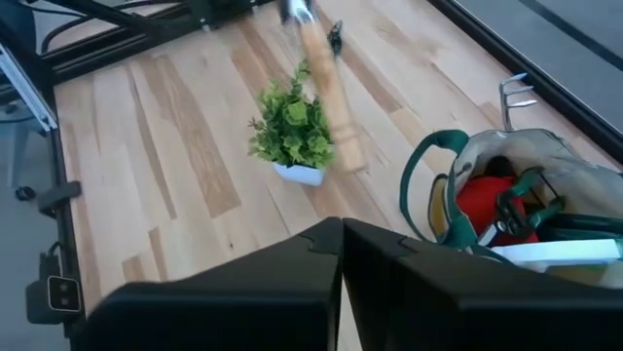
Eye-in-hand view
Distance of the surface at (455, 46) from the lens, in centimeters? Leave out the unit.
56.4
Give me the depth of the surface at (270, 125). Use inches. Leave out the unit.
13.9
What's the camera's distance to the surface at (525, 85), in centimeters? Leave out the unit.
51.2
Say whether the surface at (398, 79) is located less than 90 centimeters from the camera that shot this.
yes
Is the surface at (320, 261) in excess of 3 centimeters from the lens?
yes
